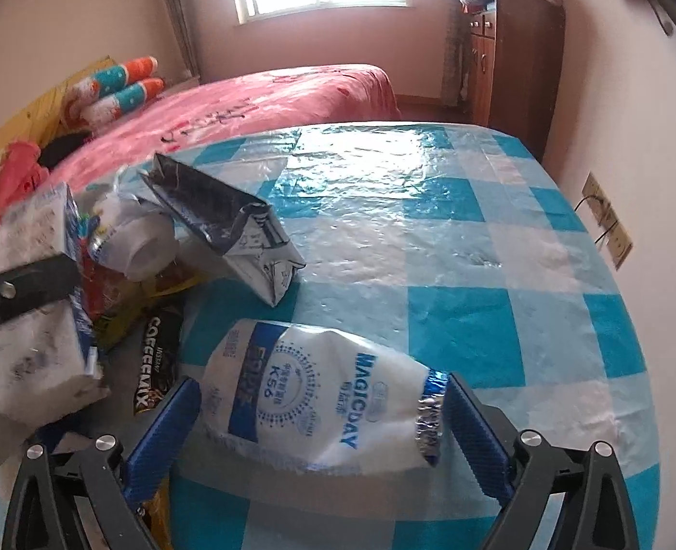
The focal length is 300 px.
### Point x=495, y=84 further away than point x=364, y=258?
Yes.

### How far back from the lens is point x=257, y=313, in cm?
14.9 cm.

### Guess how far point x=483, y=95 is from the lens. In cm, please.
114.0 cm.

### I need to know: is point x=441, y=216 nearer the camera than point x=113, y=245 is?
No.

